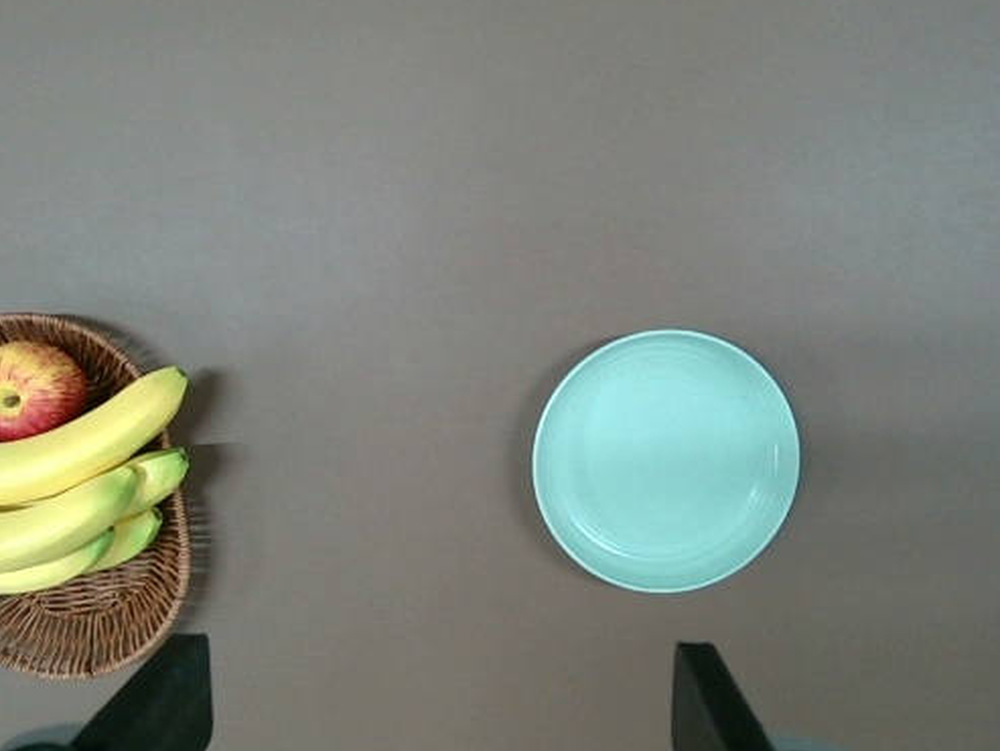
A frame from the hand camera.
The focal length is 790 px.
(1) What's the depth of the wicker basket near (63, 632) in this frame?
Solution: approximately 0.613 m
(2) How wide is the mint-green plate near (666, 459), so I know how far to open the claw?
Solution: approximately 0.200 m
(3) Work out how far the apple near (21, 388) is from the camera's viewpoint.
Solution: approximately 0.533 m
